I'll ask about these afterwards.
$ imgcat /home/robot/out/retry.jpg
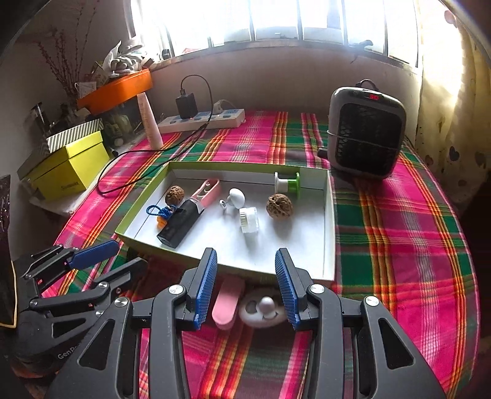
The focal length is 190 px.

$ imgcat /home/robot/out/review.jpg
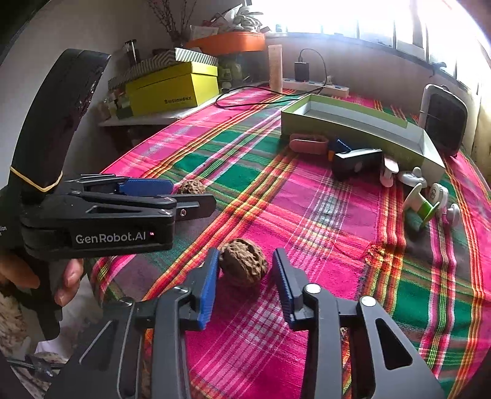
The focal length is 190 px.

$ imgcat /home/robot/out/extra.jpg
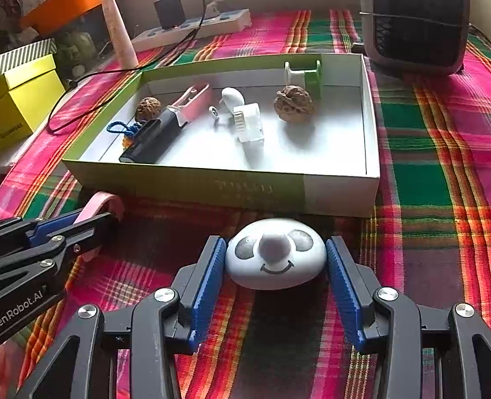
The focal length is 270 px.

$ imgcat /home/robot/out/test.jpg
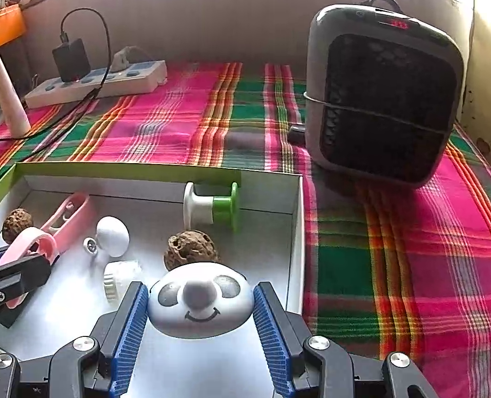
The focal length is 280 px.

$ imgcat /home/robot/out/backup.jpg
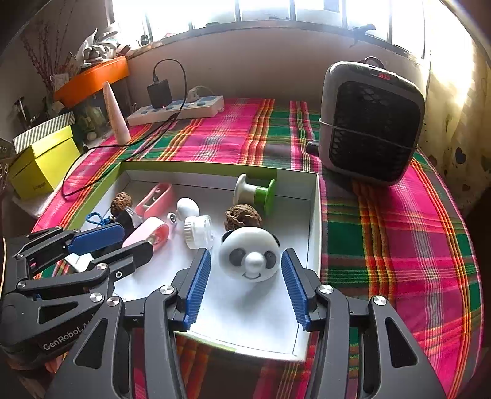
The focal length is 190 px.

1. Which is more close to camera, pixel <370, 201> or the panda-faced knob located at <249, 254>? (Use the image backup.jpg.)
the panda-faced knob located at <249, 254>
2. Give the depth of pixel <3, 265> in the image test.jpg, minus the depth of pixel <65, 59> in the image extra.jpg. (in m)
-0.379 m
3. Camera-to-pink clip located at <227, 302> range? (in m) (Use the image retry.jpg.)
0.140 m
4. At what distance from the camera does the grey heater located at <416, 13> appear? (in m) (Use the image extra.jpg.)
0.167 m
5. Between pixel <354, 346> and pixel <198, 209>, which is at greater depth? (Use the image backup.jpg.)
pixel <198, 209>
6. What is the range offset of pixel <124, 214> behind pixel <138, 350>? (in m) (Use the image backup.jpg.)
0.063 m
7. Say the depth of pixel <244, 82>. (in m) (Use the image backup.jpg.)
0.419 m
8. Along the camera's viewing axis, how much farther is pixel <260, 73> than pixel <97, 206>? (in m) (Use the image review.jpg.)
0.554 m
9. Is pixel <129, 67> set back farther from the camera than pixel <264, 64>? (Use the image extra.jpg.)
yes
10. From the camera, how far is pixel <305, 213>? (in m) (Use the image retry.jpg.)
0.221 m
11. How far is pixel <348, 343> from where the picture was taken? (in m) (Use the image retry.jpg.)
0.114 m
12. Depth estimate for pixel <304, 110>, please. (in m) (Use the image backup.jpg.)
0.349 m
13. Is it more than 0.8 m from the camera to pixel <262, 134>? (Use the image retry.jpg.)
no
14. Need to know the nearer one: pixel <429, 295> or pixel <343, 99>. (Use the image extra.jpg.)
pixel <429, 295>
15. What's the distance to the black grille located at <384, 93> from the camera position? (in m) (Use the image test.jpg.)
0.162 m
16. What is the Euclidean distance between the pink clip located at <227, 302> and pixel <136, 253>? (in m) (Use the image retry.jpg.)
0.141 m
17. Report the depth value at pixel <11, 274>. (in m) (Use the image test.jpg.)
0.099 m
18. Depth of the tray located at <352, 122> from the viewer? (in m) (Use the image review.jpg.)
0.279 m
